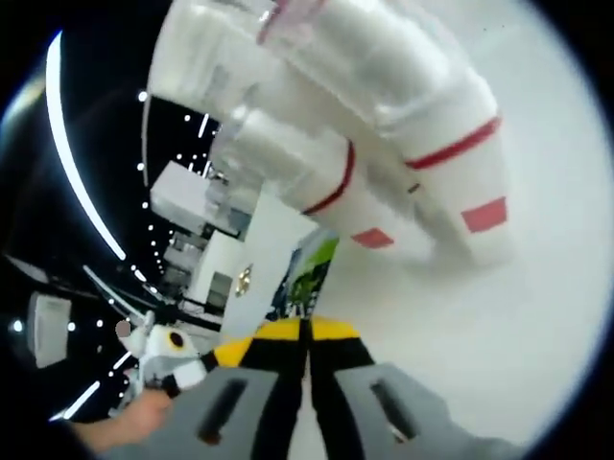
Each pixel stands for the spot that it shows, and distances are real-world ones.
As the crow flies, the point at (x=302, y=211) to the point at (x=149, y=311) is 21 inches.
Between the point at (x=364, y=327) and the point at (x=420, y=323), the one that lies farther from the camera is the point at (x=364, y=327).
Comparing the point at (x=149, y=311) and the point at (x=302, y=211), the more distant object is the point at (x=149, y=311).
